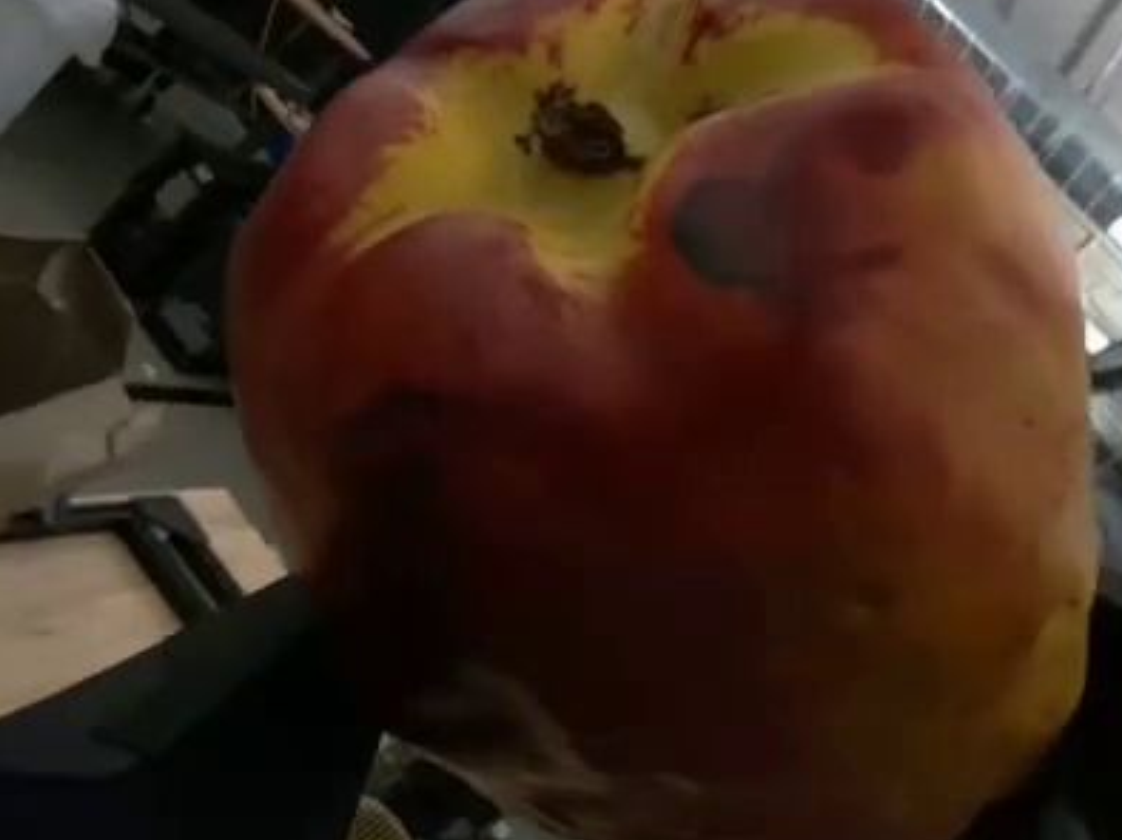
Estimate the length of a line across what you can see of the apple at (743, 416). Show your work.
Actual span: about 6.7 cm
Edges: (251, 446), (1090, 396)
Apparent span = sqrt((1090 - 251)^2 + (446 - 396)^2) = 840 px
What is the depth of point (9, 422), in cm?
35.9
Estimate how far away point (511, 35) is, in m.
0.08
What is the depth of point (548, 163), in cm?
7.4
